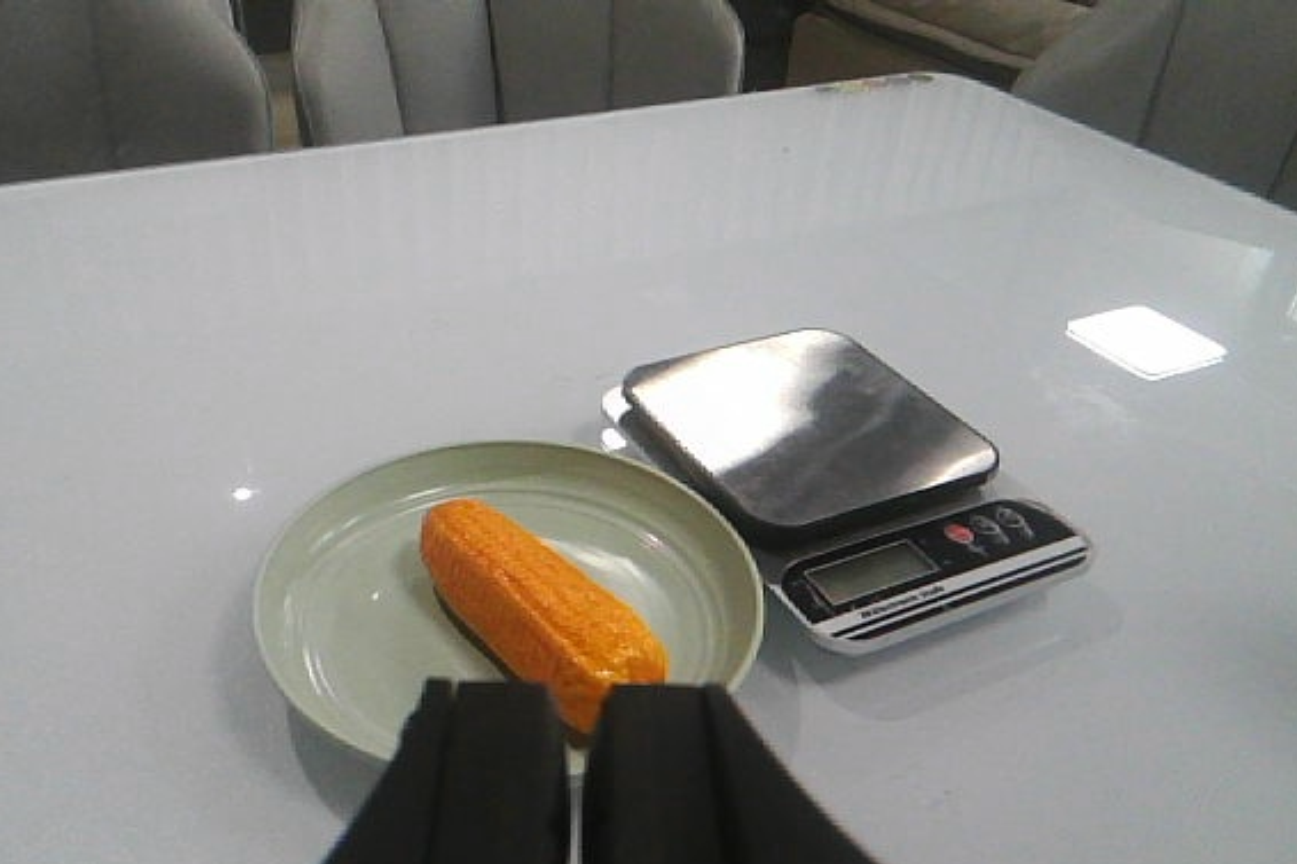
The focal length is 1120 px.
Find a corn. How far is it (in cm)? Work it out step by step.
Position in the image: (560, 631)
Opposite edges: (492, 652), (573, 564)
Span in the image = sqrt((573 - 492)**2 + (652 - 564)**2) = 120 px
Actual span ~ 4.4 cm
Distance = focal length * actual span / span in the image = 1120 * 4.4 / 120 = 41.1 cm
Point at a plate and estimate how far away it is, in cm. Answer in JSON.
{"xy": [356, 631], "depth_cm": 44.0}
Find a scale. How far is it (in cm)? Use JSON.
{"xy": [849, 480], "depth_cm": 49.2}
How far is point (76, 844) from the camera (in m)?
0.37
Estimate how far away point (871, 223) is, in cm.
81.4
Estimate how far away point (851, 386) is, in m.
0.56
